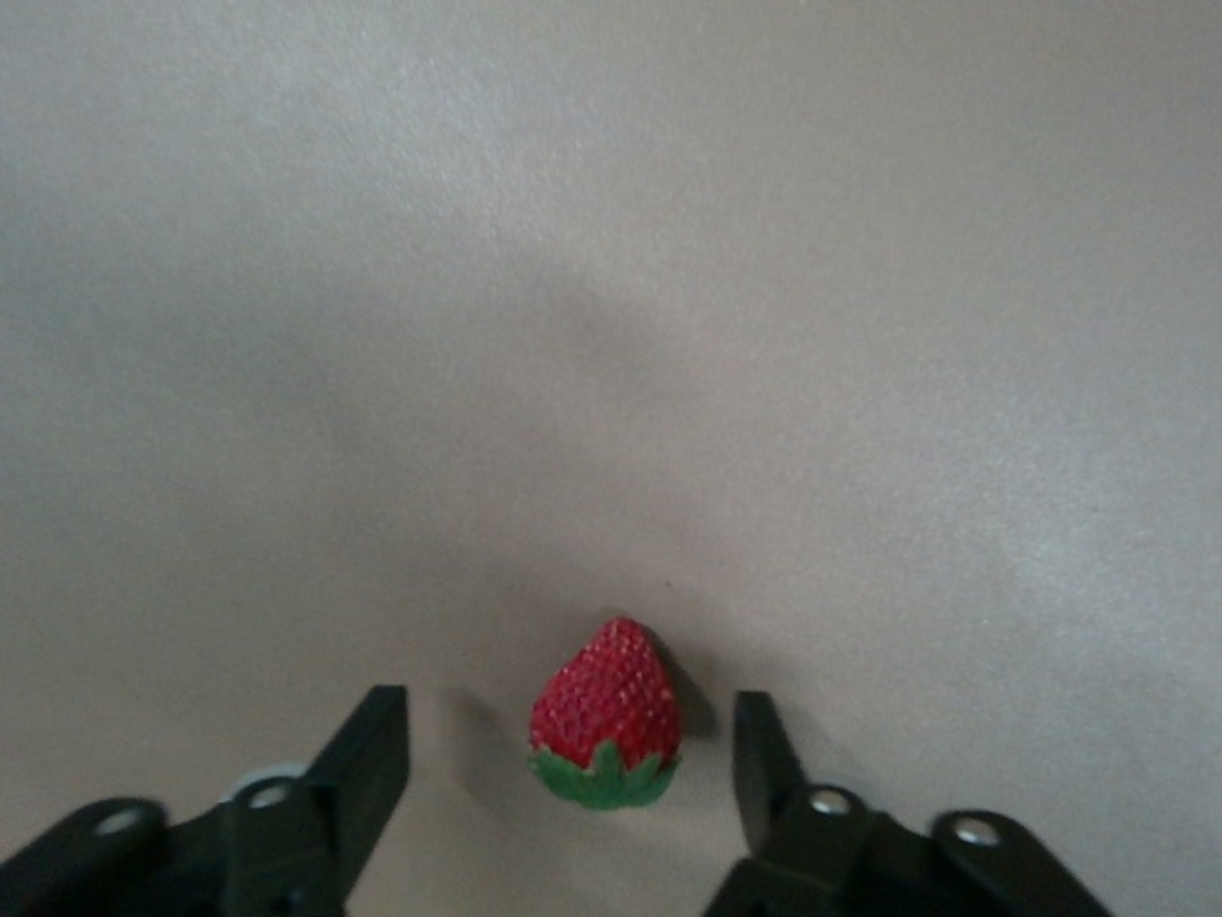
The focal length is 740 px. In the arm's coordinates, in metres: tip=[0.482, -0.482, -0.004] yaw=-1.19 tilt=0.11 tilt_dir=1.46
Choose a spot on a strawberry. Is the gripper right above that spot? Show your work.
Strawberry: pixel (604, 717)
Spot straight below the gripper: (570, 746)
Error right in the image ≈ 0.010 m
Error up in the image ≈ 0.015 m
Image right, in the arm's axes = (cos(yaw), sin(yaw)) = (cos(-1.19), sin(-1.19)) = (0.372, -0.928)
Image up, in the arm's axes = (-sin(yaw), cos(yaw)) = (0.928, 0.372)
Move = error right × image right + error up × image up = 0.010 × (0.372, -0.928) + 0.015 × (0.928, 0.372) = (0.018, -0.004) m
Goal = tip + move = (0.482, -0.482) + (0.018, -0.004) = (0.500, -0.486) m
Distance to move = √(0.018² + (-0.004)²) = 0.018 m
Lined up (within 0.02 m)? 0.018 < 0.02, so yes
